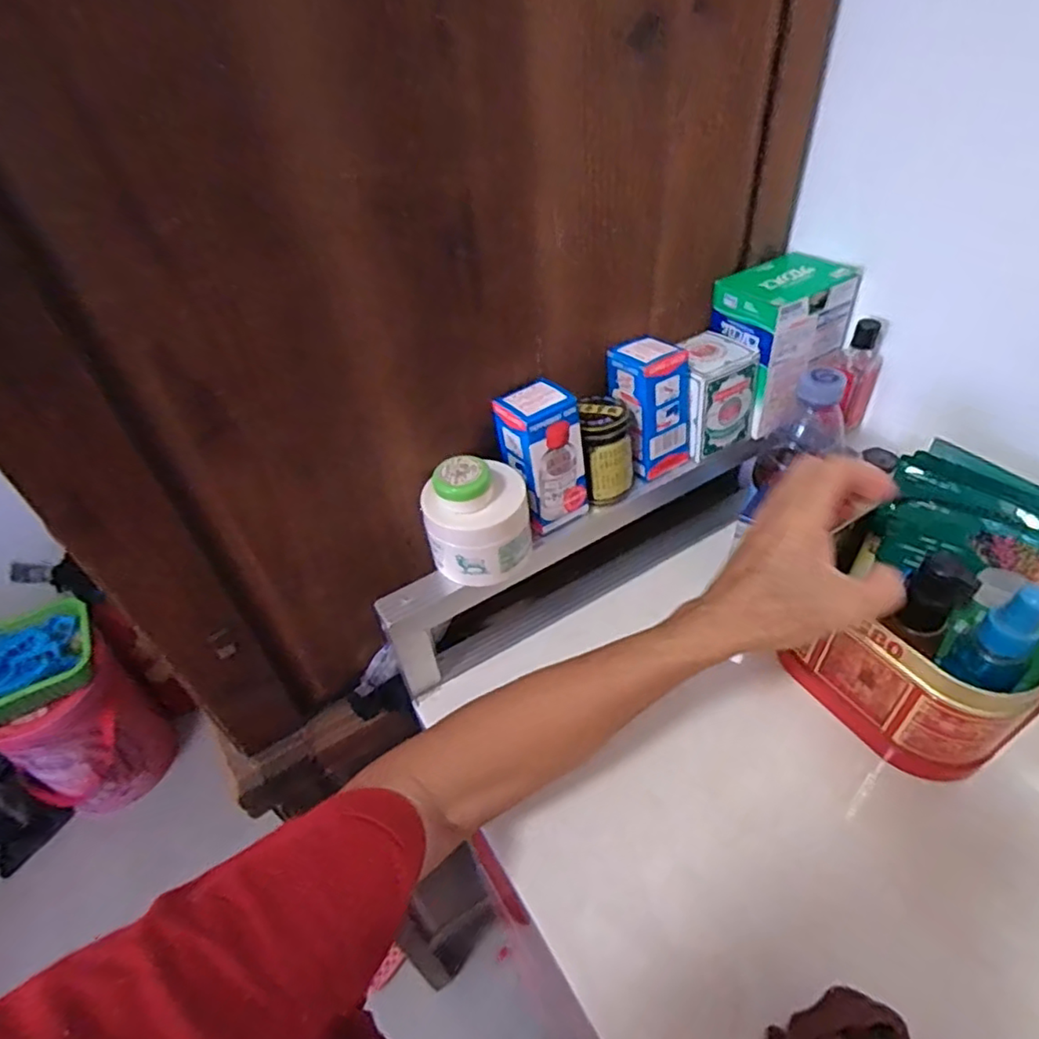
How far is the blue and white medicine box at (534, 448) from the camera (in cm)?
44.2
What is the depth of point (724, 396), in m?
0.468
